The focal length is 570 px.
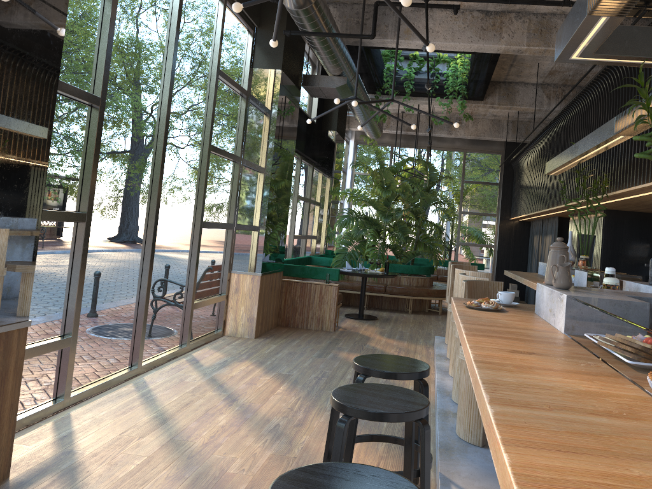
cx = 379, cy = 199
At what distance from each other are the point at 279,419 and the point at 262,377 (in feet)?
3.71

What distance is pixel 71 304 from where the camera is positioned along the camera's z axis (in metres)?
3.88

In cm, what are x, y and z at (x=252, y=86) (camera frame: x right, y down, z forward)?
(-157, -139, 696)

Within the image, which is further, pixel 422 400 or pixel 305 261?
pixel 305 261

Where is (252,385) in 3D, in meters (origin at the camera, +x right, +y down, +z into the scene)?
(-1.08, 1.58, 4.80)

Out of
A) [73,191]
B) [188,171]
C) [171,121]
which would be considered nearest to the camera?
[73,191]

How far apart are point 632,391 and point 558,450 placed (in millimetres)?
544

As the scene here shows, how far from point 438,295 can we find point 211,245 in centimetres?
502

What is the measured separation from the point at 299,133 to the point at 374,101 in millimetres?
3563

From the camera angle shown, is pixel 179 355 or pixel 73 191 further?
pixel 179 355

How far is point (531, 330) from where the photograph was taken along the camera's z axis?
222 cm

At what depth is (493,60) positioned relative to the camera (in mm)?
8291

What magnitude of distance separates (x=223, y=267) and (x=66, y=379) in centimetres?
296

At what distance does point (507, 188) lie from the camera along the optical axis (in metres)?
14.5

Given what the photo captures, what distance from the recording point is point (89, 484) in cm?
283

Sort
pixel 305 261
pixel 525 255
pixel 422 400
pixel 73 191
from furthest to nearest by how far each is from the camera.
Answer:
pixel 525 255
pixel 305 261
pixel 73 191
pixel 422 400

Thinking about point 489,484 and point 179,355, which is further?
point 179,355

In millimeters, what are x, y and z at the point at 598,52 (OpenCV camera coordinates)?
(1036, -698, 2687)

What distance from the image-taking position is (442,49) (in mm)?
7772

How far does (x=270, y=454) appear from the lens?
3.39 meters

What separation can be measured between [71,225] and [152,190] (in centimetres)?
108

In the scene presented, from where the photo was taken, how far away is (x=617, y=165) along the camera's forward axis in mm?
6239

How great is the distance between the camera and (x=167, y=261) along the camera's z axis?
5296 millimetres
